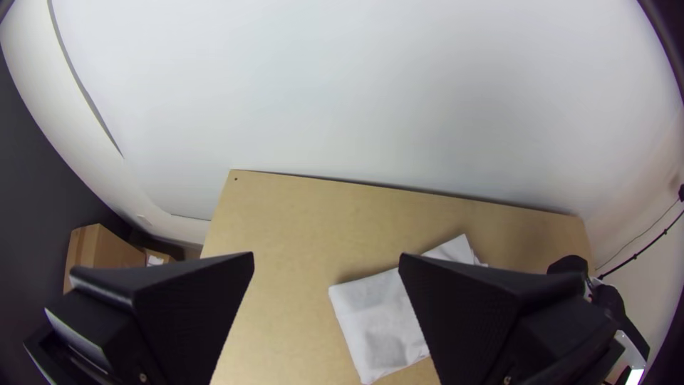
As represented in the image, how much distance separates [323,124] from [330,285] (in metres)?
0.298

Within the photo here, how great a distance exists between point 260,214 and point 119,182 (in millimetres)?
701

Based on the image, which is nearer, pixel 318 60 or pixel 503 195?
pixel 318 60

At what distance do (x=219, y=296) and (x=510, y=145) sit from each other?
0.574 meters

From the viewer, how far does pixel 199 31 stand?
28.0 centimetres

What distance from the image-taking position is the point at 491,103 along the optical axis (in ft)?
1.133

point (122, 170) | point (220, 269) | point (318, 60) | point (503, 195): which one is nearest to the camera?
point (220, 269)

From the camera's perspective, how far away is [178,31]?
27.4cm

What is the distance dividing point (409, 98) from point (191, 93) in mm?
395

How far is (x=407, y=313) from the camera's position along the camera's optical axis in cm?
39.5

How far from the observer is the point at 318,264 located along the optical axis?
0.456m

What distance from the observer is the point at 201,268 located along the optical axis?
2.54 inches

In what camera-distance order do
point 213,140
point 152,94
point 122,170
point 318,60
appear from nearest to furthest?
1. point 318,60
2. point 152,94
3. point 213,140
4. point 122,170

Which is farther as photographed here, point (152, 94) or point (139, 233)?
point (139, 233)

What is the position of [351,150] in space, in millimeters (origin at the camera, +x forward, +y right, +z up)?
(497, 51, 91)

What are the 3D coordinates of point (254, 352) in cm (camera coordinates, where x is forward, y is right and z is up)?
(35.7, -12.7, -27.8)

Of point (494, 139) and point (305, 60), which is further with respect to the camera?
point (494, 139)

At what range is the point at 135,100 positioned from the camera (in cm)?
39.0

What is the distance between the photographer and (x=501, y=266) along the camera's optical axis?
45.8 centimetres

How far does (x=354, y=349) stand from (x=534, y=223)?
0.608m

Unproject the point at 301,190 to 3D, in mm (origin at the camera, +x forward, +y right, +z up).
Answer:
(543, -55, 10)

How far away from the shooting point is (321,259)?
0.462 m

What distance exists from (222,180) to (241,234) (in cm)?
22.1
